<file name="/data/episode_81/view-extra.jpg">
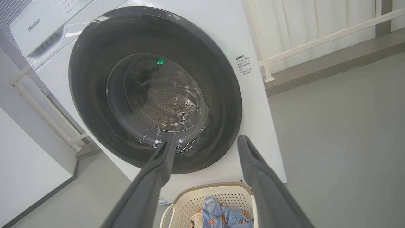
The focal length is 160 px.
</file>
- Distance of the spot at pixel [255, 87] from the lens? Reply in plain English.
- Approximately 39.5 cm.
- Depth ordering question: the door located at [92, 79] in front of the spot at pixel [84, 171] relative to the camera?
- Yes
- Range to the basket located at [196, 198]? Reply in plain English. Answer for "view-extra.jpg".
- 58.8 cm, roughly.
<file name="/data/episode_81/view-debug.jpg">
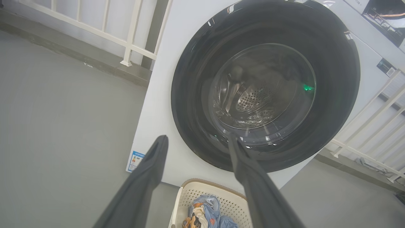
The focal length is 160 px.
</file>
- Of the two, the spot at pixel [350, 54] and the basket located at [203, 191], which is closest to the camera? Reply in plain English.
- Closer: the spot at pixel [350, 54]
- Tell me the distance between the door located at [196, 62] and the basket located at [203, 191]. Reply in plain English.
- Close to 43.6 cm.
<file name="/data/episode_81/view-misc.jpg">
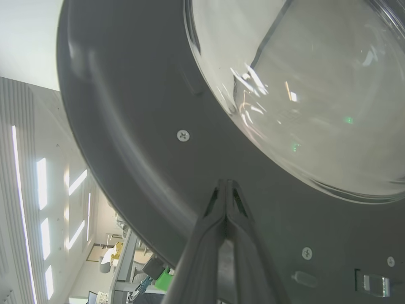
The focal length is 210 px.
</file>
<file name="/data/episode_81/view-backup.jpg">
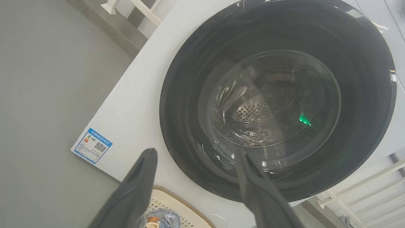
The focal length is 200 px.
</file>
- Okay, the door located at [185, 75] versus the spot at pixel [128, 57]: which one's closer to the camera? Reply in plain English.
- I'd say the door located at [185, 75].
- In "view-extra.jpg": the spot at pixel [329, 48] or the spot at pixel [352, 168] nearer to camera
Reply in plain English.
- The spot at pixel [352, 168], it seems.
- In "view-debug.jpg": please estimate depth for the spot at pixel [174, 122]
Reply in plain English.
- Close to 46.5 cm.
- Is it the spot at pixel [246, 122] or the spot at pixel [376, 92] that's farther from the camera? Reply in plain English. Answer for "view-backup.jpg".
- The spot at pixel [246, 122] is the farther one.
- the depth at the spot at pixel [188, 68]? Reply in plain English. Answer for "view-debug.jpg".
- Looks like 36.2 cm.
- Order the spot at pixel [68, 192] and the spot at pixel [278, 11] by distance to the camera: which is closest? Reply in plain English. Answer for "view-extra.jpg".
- I'd say the spot at pixel [278, 11].
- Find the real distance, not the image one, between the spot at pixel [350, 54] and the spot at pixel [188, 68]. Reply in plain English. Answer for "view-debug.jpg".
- They're about 36.4 cm apart.
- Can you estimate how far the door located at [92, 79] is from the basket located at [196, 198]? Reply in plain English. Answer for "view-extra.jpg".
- Close to 51.5 cm.
